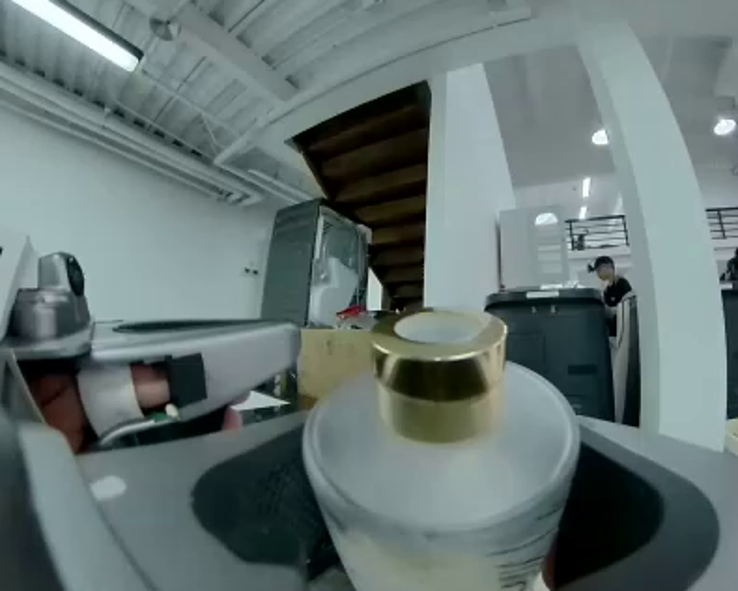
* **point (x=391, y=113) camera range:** 1.84 metres
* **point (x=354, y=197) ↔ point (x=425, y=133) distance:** 0.90 metres
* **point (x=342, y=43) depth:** 1.48 metres
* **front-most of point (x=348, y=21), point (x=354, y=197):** point (x=348, y=21)
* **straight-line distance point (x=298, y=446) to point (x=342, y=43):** 2.16 metres
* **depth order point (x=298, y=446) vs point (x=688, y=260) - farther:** point (x=688, y=260)
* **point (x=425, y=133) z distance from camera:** 1.92 metres
